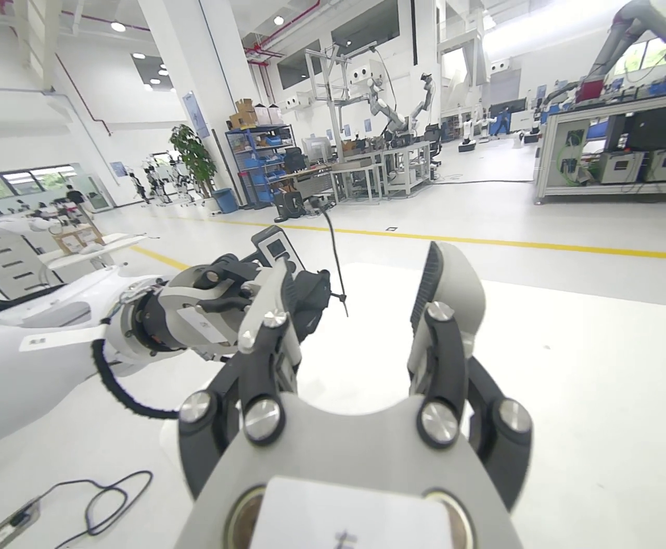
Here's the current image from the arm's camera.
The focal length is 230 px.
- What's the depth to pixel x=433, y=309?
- 0.08 m
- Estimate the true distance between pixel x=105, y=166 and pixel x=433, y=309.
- 8.26 m
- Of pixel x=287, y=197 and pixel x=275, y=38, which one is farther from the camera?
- pixel x=275, y=38
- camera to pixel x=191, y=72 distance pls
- 4.09 m
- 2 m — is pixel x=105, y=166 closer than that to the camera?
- nope
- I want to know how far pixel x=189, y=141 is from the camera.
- 4.62 m
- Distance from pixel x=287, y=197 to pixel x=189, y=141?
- 2.55 m
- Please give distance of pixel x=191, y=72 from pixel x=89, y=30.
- 2.89 m
